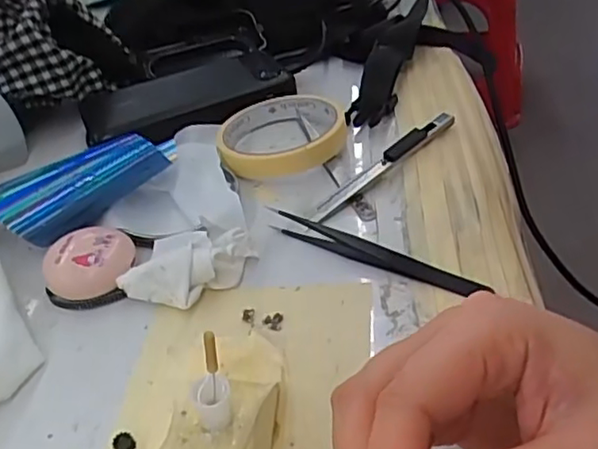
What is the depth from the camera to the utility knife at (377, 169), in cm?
39.1
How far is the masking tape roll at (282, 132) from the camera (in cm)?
42.7
